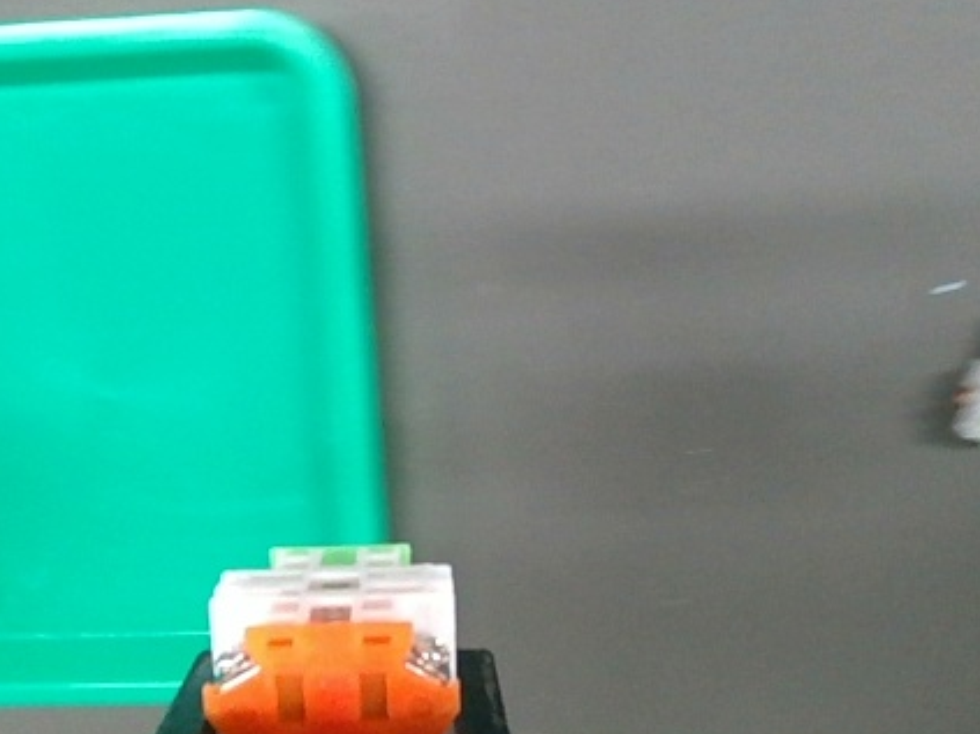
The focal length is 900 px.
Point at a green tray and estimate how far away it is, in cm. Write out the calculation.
Location: (59, 251)
Edge pixels: (30, 23), (75, 702)
Size in pixels = √((75 - 30)² + (702 - 23)²) = 680 px
True size ≈ 33.0 cm
Depth = focal length × true size / size in pixels = 900 × 33.0 / 680 = 43.7 cm
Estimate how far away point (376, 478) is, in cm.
41.7
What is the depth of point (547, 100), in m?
0.379
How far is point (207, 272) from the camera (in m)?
0.411
